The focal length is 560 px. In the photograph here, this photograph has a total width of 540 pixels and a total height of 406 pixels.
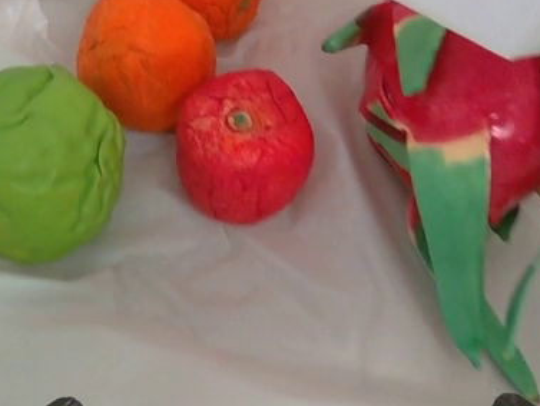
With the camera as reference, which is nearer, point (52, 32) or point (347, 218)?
point (347, 218)

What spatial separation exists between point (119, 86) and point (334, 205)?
107 mm

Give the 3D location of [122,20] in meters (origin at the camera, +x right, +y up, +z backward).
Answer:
(-0.060, 0.074, -0.233)

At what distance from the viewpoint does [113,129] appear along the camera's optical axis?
0.209 meters

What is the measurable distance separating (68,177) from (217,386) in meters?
0.096

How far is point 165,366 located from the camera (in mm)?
215

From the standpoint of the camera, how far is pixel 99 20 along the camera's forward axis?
0.237m

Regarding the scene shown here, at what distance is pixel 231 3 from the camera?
0.281m

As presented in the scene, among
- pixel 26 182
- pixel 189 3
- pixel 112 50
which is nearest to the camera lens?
pixel 26 182

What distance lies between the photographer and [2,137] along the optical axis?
7.61 inches

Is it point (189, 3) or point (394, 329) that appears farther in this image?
point (189, 3)

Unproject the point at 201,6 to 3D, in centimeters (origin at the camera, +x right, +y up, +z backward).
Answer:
(-3.3, 9.4, -27.4)

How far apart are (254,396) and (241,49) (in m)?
0.183

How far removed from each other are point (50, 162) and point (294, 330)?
0.114 m

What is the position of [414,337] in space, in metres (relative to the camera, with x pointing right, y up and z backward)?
(0.061, -0.057, -0.233)

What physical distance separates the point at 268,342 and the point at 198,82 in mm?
114

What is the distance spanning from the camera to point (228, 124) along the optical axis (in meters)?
0.213

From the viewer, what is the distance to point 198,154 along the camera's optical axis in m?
0.216

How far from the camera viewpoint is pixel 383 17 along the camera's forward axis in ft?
0.792

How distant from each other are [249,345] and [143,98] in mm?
112

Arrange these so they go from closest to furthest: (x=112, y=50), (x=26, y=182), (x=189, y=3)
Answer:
(x=26, y=182) → (x=112, y=50) → (x=189, y=3)

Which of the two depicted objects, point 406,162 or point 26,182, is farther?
point 406,162

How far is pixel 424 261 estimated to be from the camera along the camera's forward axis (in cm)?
24.2
